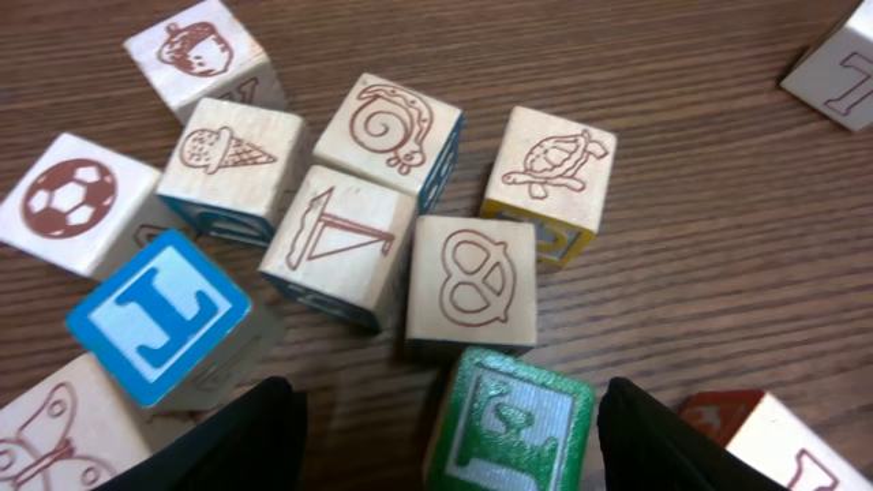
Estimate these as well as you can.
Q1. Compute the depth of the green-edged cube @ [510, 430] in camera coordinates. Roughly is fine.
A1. ~0.09 m.

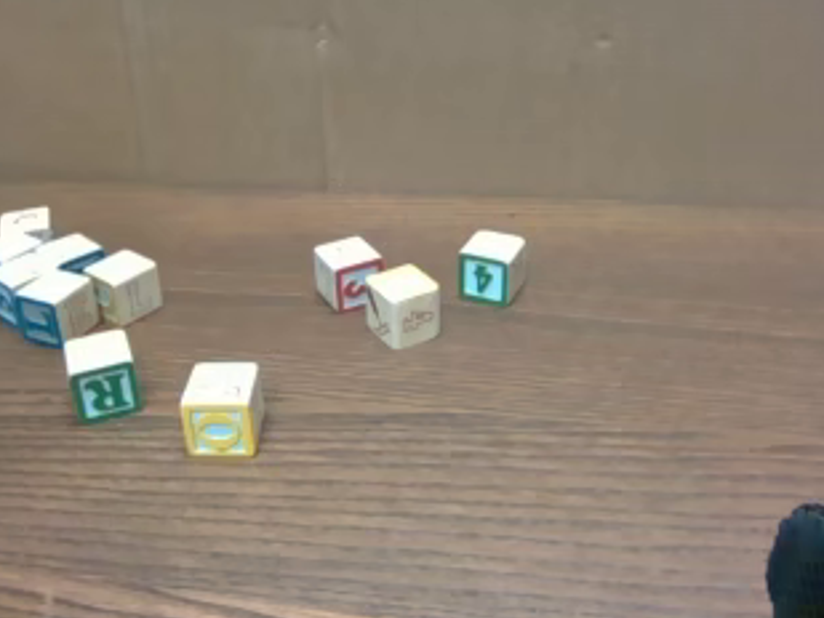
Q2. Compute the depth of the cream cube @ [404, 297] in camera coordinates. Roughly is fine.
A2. ~0.45 m.

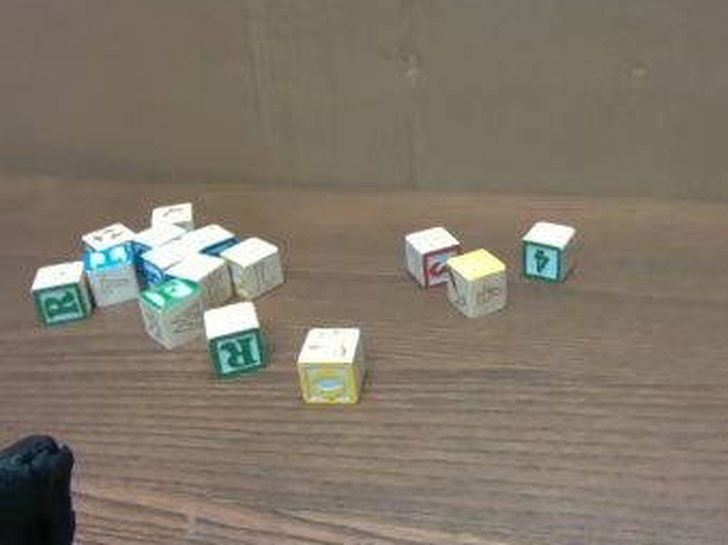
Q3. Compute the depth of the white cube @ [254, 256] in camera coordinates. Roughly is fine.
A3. ~0.48 m.

